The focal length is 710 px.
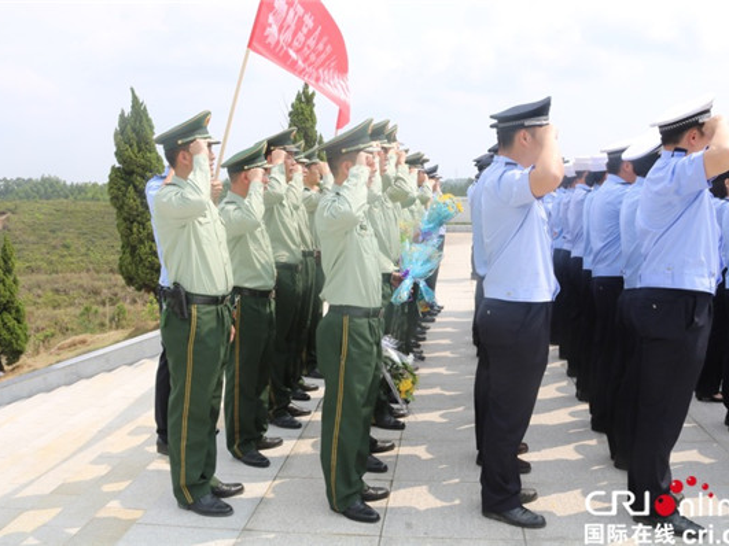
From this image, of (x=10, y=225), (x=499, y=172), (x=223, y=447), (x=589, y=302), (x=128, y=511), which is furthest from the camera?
(x=10, y=225)

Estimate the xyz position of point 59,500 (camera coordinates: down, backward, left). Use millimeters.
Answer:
(1527, -4701, 2048)

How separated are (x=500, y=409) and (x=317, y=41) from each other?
407 cm

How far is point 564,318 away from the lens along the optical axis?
272 inches

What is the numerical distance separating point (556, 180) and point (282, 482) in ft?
7.69

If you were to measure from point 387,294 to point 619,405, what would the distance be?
2.03 metres

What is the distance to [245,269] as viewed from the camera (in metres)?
4.61

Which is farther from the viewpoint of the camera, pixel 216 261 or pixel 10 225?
pixel 10 225

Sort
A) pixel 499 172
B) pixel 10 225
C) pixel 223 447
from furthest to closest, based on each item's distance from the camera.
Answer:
pixel 10 225, pixel 223 447, pixel 499 172

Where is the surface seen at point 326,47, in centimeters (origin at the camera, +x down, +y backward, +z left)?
(-208, -649, 35)

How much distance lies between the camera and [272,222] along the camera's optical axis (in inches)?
218

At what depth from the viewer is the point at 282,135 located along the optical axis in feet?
17.5

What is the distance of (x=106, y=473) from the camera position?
5.15 metres

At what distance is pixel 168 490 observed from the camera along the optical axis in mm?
4048

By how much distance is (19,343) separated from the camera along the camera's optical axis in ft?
34.5

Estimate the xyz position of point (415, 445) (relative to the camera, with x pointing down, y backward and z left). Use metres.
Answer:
(1.15, -4.71, -0.34)

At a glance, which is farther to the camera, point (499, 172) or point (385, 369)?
point (385, 369)

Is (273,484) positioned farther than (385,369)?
No

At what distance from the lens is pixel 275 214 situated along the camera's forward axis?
5.56 meters

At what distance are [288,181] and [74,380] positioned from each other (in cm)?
457

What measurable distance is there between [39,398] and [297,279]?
4287mm

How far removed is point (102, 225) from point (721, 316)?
34077mm

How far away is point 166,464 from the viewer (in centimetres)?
451
